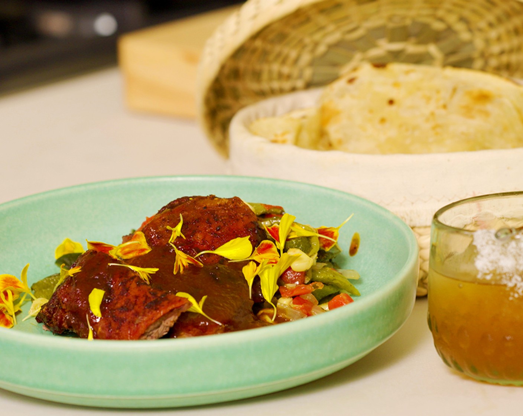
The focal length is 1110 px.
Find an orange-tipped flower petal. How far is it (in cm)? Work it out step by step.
Position in the image: (131, 247)
Endpoints: (111, 256), (146, 240)
Span in pixels = √((146 - 111)² + (256 - 240)²) = 38 px
Real span ≈ 2.0 cm
Depth = focal length · real span / span in pixels = 1110 · 2.0 / 38 = 58.4 cm
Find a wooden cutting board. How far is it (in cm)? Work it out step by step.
Position in the image: (166, 63)
Endpoints: (132, 108), (233, 6)
Span in pixels = √((233 - 132)² + (108 - 6)²) = 144 px
Real span ≈ 15.4 cm
Depth = focal length · real span / span in pixels = 1110 · 15.4 / 144 = 118.7 cm
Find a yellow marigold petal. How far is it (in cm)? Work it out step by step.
Position in the image: (233, 249)
Endpoints: (195, 255), (252, 246)
Span in pixels = √((252 - 195)² + (255 - 246)²) = 58 px
Real span ≈ 3.0 cm
Depth = focal length · real span / span in pixels = 1110 · 3.0 / 58 = 57.4 cm
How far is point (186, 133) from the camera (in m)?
1.147
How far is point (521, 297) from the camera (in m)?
0.519
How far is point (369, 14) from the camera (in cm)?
85.1
